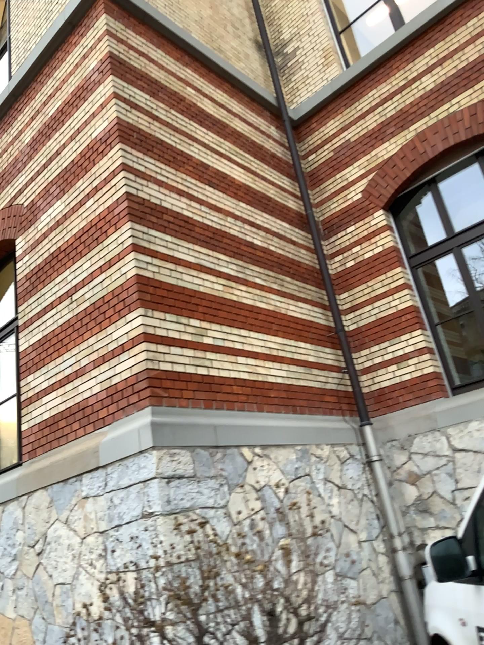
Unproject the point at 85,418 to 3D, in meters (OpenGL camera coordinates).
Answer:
(-1.26, -0.83, -4.34)

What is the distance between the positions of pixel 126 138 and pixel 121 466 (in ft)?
9.48

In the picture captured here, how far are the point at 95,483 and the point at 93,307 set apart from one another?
4.77ft

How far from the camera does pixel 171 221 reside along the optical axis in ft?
15.3

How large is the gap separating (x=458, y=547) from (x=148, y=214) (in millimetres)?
3311

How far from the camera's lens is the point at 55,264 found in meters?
4.93

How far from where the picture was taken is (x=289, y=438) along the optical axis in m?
4.64

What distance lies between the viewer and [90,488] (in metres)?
3.87

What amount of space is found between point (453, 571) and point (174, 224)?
132 inches

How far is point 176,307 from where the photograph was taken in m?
4.44

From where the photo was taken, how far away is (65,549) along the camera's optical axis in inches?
154

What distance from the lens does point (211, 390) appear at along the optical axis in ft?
14.5

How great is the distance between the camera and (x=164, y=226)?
4566mm

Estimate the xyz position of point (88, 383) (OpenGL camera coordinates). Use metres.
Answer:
(-1.25, -0.55, -4.38)

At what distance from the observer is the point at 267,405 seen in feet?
15.6

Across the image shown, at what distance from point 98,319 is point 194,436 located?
4.26 feet

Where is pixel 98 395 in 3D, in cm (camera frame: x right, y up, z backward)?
(-115, -64, -429)
